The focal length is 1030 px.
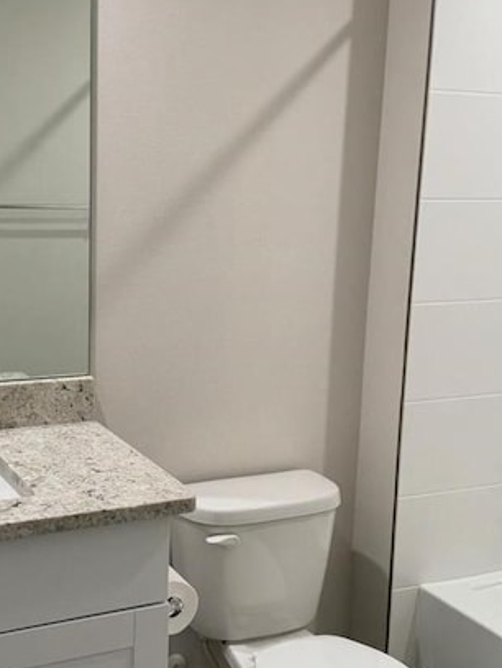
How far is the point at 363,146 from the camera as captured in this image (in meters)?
2.52

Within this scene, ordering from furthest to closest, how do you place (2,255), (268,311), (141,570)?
(268,311) > (2,255) > (141,570)

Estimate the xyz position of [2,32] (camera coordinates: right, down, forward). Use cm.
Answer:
(-50, -60, 204)

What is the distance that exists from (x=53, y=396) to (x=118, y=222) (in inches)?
15.9

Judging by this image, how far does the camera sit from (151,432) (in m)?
2.36

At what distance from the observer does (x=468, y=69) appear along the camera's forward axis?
2.43 meters

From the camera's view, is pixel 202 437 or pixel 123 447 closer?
pixel 123 447

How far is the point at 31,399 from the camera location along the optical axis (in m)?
2.16

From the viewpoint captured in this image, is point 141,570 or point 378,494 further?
point 378,494

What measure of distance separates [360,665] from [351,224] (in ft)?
3.41

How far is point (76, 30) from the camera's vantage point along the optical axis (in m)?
2.11

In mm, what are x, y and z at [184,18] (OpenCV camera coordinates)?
(-145, -679, 2233)

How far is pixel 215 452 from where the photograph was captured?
245 cm

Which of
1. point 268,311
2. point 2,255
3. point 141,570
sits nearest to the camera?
point 141,570

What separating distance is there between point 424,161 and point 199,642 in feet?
4.14

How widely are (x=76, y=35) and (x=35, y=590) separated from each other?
3.71 ft

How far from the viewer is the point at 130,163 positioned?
222 cm

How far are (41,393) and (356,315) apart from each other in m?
0.85

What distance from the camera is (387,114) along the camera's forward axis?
2499 mm

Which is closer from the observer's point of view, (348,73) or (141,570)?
(141,570)

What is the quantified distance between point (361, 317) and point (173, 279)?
1.78ft

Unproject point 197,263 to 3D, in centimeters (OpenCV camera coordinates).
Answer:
(-12, -16, 234)

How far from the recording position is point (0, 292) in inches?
83.0
